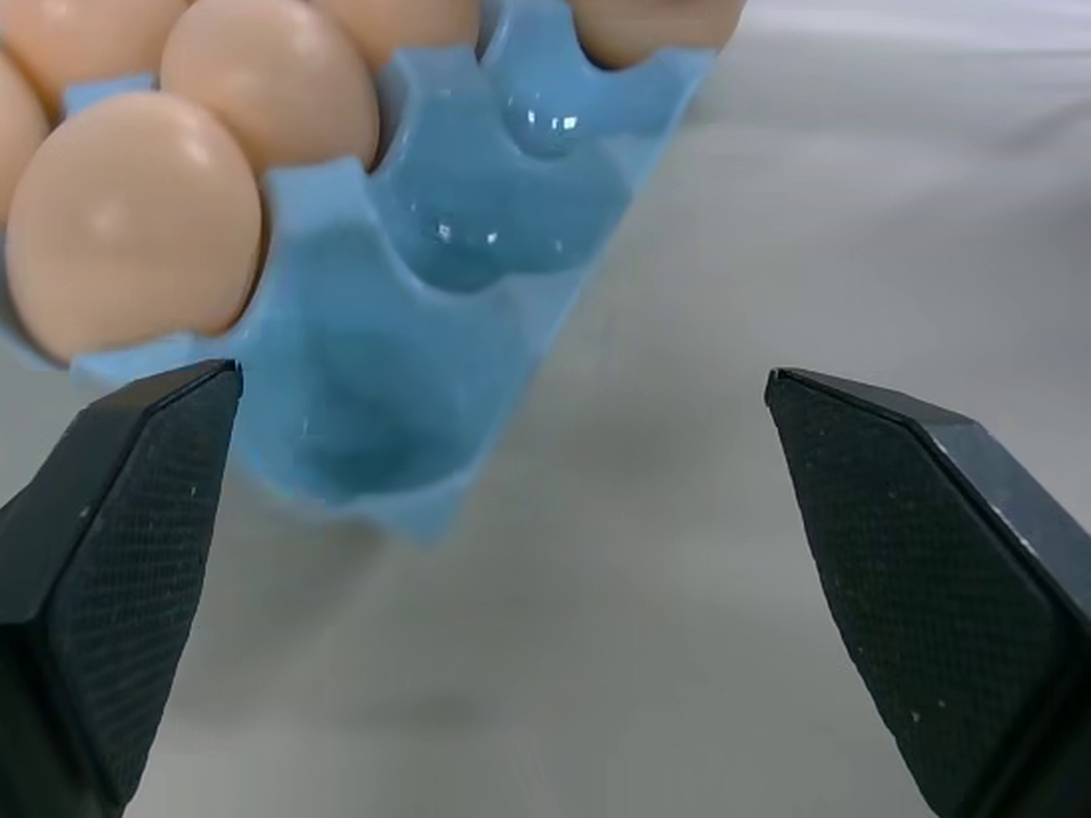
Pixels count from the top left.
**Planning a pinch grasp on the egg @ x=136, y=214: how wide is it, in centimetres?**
about 4.2 cm

